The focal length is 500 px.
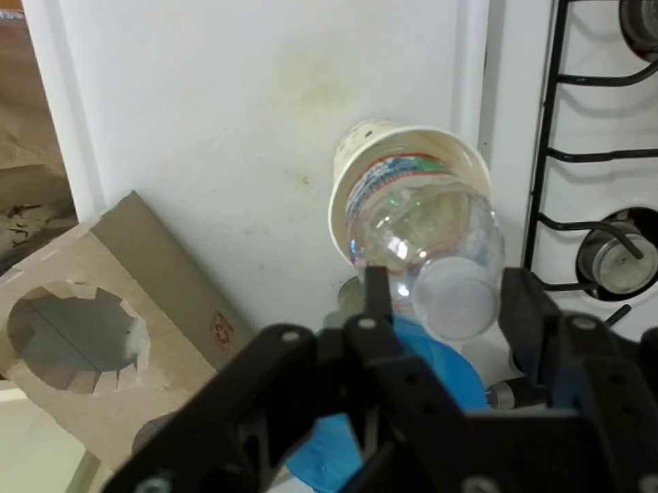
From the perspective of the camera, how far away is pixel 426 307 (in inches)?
6.52

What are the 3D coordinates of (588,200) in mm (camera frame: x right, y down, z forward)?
(236, -42, 446)

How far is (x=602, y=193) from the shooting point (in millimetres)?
445

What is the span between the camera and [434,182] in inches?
7.90

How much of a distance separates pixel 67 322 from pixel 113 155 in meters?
0.121

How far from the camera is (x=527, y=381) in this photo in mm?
465

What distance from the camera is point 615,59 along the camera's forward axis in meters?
0.400

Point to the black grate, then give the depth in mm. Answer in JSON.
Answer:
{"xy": [623, 153], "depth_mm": 386}

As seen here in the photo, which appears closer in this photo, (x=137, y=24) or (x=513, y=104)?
(x=137, y=24)

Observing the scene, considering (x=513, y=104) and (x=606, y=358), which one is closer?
(x=606, y=358)

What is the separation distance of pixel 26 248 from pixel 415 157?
1.750 ft

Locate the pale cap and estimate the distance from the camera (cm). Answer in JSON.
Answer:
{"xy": [456, 300], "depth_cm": 16.3}

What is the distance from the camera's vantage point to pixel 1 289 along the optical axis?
0.970 feet

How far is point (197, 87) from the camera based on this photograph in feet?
1.080

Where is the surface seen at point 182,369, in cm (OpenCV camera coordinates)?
(-9.1, 7.7, 32.0)

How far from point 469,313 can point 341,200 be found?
0.103 meters

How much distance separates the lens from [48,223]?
58.8 cm

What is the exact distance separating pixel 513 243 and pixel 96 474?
1.660ft

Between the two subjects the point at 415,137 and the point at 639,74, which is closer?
the point at 415,137
